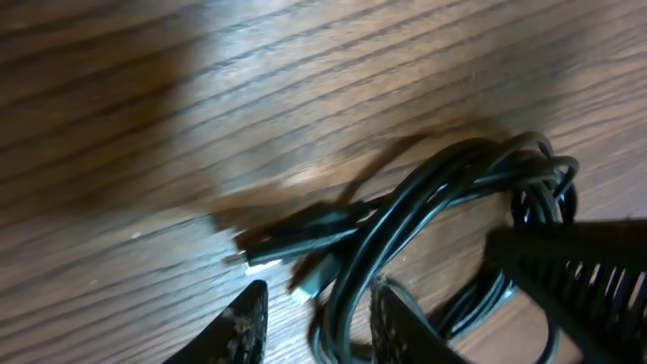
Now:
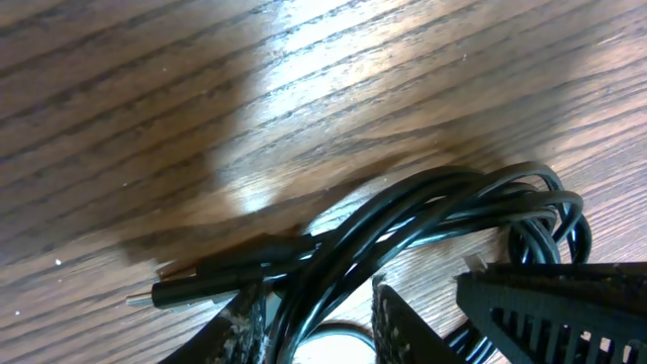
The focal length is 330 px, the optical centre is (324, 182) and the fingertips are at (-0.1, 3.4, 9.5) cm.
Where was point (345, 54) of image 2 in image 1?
[388, 66]
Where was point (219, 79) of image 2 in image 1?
[292, 79]
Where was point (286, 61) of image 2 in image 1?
[344, 68]
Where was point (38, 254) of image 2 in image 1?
[124, 226]
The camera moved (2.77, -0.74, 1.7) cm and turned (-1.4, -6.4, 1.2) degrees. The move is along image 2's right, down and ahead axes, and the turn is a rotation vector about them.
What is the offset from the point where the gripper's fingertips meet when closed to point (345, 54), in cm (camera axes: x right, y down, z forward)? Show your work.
Same point in image 1: (388, 66)
Lens distortion: small
Without the rotation = (388, 66) rotated by (1.4, 6.4, -1.2) degrees = (425, 52)
Disparity in x = 425 - 345 = 80 px
Pixels from centre = 425 - 324 = 101 px
Depth = (focal length * move right - pixels from centre * move ahead) / disparity = (330 * 2.77 - 101 * 1.7) / 80 = (914.1 - 171.7) / 80 = 742.4 / 80 = 9.3 cm
Right of the camera = (x - centre x) * depth / focal length = (345 - 324) * 9.3 / 330 = 0.6 cm
Down from the camera = (y - centre y) * depth / focal length = (54 - 182) * 9.3 / 330 = -3.6 cm
From the fingertips = (right, down, depth) - fingertips = (0.6, -3.6, 9.3) - (-0.1, 3.4, 9.5) = (0.7, -7.0, -0.2) cm
Between the fingers? no
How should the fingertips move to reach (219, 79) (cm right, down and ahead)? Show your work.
Same point in image 1: (292, 79)
Lens distortion: small
Without the rotation = (292, 79) rotated by (1.4, 6.4, -1.2) degrees = (327, 71)
Disparity in x = 327 - 219 = 108 px
Pixels from centre = 327 - 324 = 3 px
Depth = (focal length * move right - pixels from centre * move ahead) / disparity = (330 * 2.77 - 3 * 1.7) / 108 = (914.1 - 5.1) / 108 = 909 / 108 = 8.4 cm
Right of the camera = (x - centre x) * depth / focal length = (219 - 324) * 8.4 / 330 = -2.7 cm
Down from the camera = (y - centre y) * depth / focal length = (79 - 182) * 8.4 / 330 = -2.6 cm
From the fingertips = (right, down, depth) - fingertips = (-2.7, -2.6, 8.4) - (-0.1, 3.4, 9.5) = (-2.6, -6.0, -1.1) cm
Between the fingers? no
